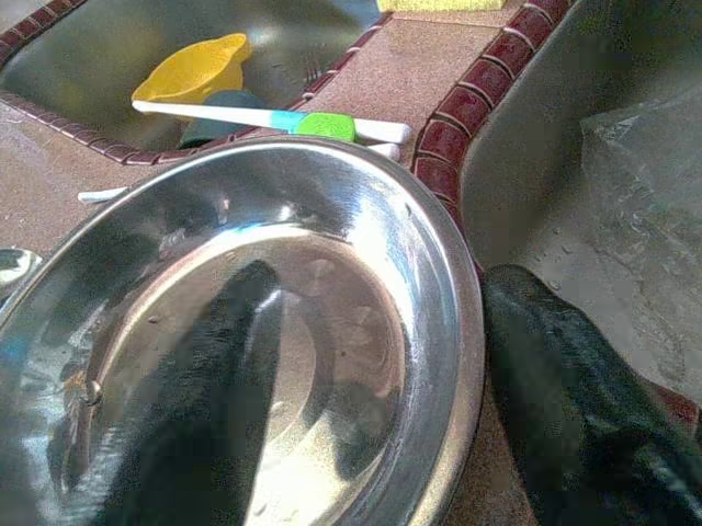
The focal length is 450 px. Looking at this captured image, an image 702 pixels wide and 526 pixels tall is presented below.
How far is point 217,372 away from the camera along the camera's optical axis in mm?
64

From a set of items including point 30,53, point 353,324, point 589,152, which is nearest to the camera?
point 353,324

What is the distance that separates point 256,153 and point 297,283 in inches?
1.82

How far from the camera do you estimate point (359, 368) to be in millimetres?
131

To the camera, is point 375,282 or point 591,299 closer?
point 375,282

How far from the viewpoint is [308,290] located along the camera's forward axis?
0.151 meters

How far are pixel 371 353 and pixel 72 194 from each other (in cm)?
19.3

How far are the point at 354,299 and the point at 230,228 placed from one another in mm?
60

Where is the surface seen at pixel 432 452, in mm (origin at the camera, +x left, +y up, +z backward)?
(-15, -35, -78)

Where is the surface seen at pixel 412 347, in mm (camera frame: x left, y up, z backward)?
(-18, -25, -123)

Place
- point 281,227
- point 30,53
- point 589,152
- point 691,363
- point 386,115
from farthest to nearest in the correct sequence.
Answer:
point 30,53, point 589,152, point 691,363, point 386,115, point 281,227

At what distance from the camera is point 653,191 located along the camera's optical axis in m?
0.258

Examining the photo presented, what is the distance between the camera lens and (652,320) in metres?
0.255

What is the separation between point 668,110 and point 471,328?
242 millimetres

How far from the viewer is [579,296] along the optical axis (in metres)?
0.274

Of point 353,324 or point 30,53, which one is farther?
point 30,53

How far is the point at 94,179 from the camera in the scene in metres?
0.234

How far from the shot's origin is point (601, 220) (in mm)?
276

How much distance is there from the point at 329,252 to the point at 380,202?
0.102 feet

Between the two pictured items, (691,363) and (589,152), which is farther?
(589,152)

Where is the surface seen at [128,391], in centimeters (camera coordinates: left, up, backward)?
(7.7, -4.7, -15.4)

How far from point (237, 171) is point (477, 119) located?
0.098m

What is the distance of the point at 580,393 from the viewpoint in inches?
2.45
